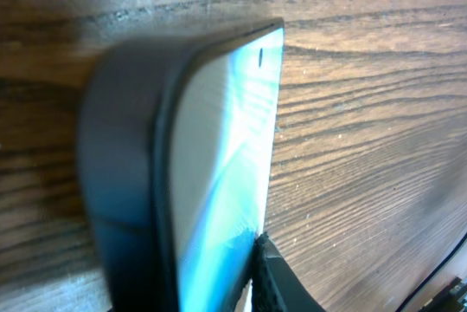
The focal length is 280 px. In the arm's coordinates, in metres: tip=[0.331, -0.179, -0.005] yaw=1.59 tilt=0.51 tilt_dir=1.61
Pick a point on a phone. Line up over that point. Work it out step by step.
Phone: pixel (223, 148)
Spot straight below the gripper: (191, 239)
Gap right in the image ≈ 0.003 m
Gap up in the image ≈ 0.041 m
Image right, in the arm's axes = (cos(yaw), sin(yaw)) = (cos(1.59), sin(1.59)) = (-0.019, 1.000)
Image up, in the arm's axes = (-sin(yaw), cos(yaw)) = (-1.000, -0.019)
Move = gap right × image right + gap up × image up = 0.003 × (-0.019, 1.000) + 0.041 × (-1.000, -0.019) = (-0.041, 0.002) m
Target = tip + move = (0.331, -0.179) + (-0.041, 0.002) = (0.290, -0.177) m
Distance to move = √((-0.041)² + 0.002²) = 0.041 m
Already lined up (within 0.02 m)? 0.041 ≥ 0.02, so no
